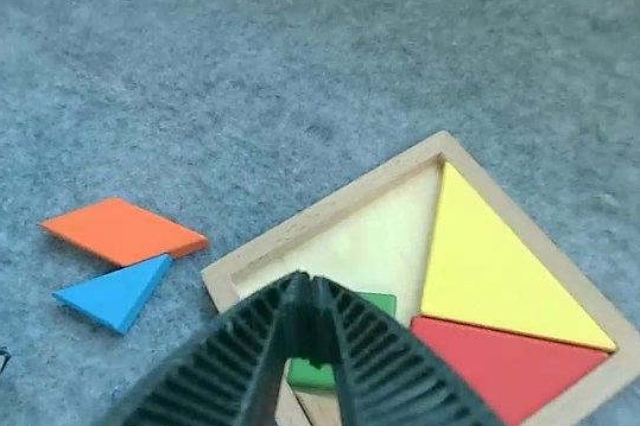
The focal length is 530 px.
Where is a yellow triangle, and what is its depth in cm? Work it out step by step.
Position in the image: (492, 271)
Opposite edges: (458, 320), (532, 252)
Span in pixels = √((532 − 458)² + (320 − 252)²) = 100 px
Real span ≈ 4.0 cm
Depth = focal length × real span / span in pixels = 530 × 4.0 / 100 = 21.2 cm
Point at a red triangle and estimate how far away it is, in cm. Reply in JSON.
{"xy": [500, 368], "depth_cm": 18.6}
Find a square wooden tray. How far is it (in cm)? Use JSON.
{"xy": [329, 213], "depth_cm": 22.7}
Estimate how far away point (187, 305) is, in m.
0.218
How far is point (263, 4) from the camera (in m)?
0.305
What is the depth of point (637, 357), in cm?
18.4
